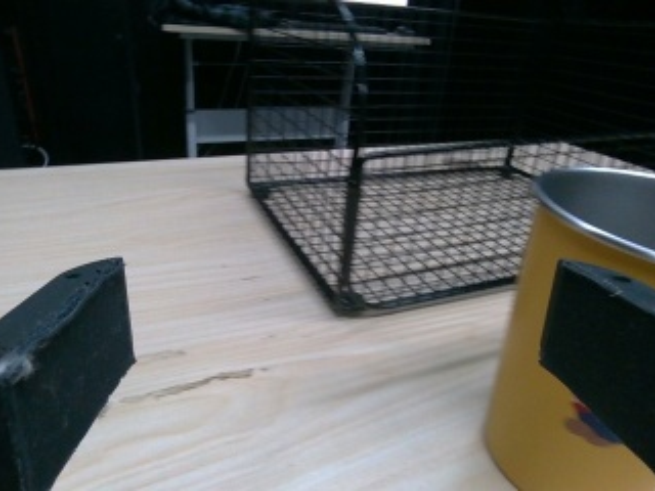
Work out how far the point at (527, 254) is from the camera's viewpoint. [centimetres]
Approximately 16 centimetres.
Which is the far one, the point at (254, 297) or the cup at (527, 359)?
The farther one is the point at (254, 297).
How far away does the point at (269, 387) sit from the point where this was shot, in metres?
I'd say 0.21 metres.
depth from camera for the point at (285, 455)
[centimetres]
Approximately 18 centimetres.
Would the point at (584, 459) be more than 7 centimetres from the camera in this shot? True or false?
True.
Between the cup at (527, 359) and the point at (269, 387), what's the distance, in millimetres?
I'd say 113 millimetres.
